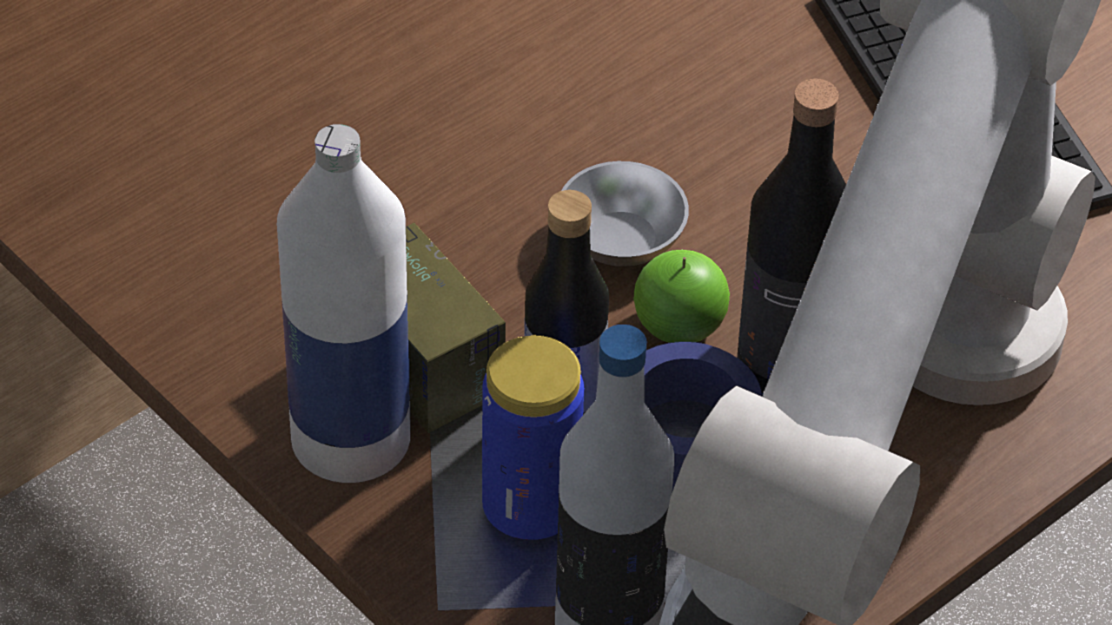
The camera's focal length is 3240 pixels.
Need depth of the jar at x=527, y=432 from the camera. 2.2 m.
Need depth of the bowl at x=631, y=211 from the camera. 2.6 m.
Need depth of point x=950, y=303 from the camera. 2.4 m.
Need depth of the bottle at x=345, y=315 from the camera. 2.2 m.
